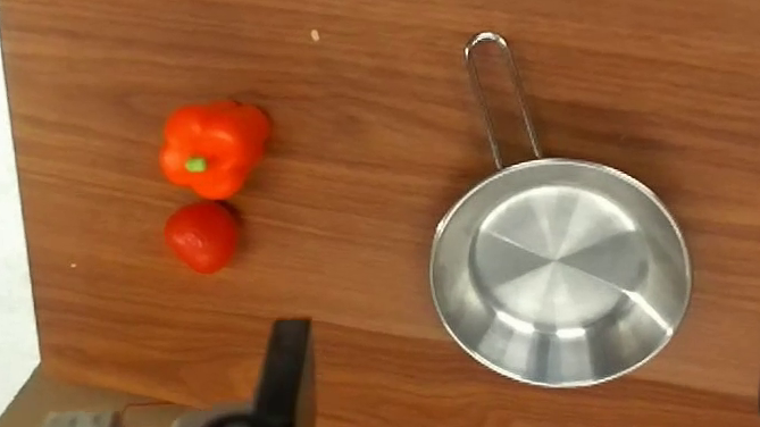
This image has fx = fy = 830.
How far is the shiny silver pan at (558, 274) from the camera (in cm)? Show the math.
Physical span ≈ 12.0 cm
Edges: (439, 317), (597, 164)
Span in pixels = √((597 - 439)² + (317 - 164)²) = 220 px
Depth = focal length × physical span / span in pixels = 830 × 12.0 / 220 = 45.3 cm
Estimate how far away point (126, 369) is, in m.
0.566
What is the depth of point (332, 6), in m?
0.428
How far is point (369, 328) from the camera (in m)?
0.510
